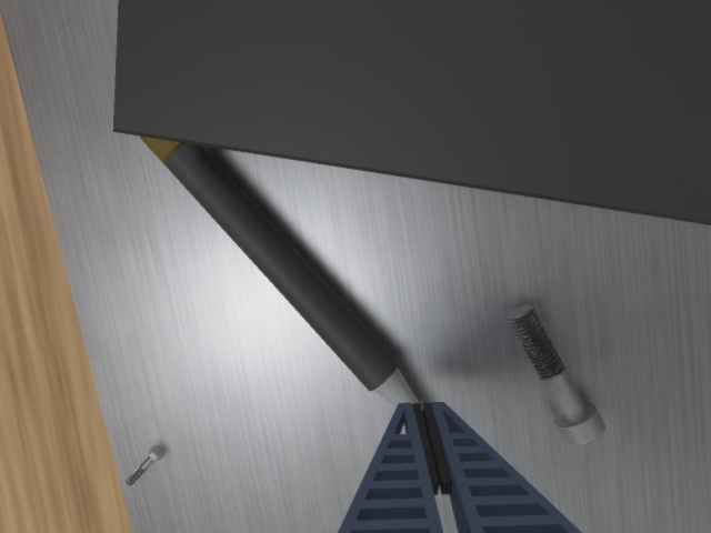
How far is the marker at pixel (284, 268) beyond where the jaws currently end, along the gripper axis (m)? Looks like 0.019m.
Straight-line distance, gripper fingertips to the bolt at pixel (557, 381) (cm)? Looks like 3.9cm.
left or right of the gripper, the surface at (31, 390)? I'd say left.
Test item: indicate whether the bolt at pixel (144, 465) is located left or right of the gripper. I'm going with left.
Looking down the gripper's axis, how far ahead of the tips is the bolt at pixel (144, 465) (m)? Estimated 0.030m.
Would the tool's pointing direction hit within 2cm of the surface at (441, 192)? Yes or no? no
